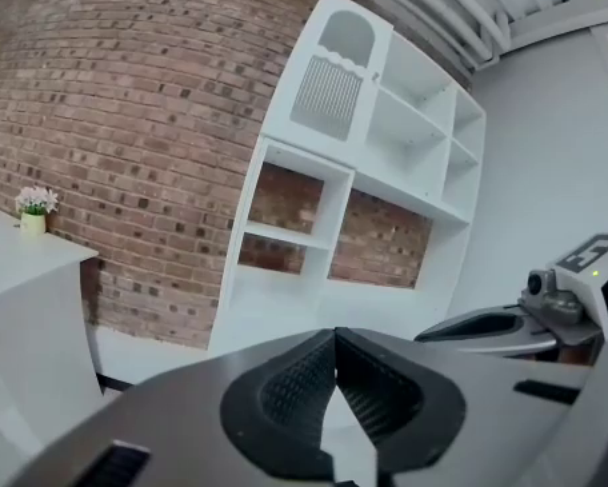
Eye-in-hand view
[request] What's the depth of point column 396, row 390 in this frame? Tell me briefly.
[reply] Depth: 6.1 centimetres.
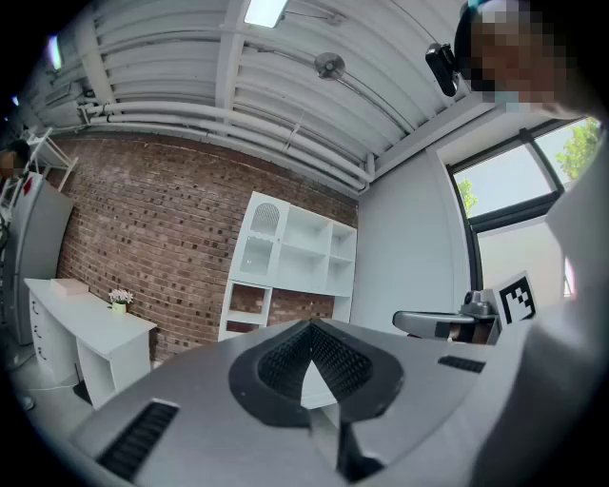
[request] What's the depth of point column 322, row 343 in this frame? Tell me briefly.
[reply] Depth: 8.7 centimetres.
